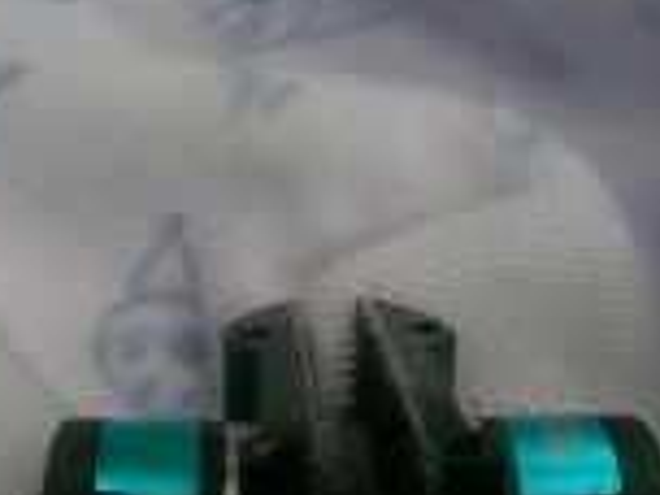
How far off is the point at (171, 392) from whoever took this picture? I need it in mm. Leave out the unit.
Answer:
105
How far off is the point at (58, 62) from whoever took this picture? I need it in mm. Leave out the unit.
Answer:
135
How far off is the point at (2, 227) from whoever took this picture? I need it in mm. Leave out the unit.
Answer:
121
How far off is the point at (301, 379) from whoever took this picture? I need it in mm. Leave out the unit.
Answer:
89
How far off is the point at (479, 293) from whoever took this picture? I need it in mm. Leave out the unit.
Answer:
108
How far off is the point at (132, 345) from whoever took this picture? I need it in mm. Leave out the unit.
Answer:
110
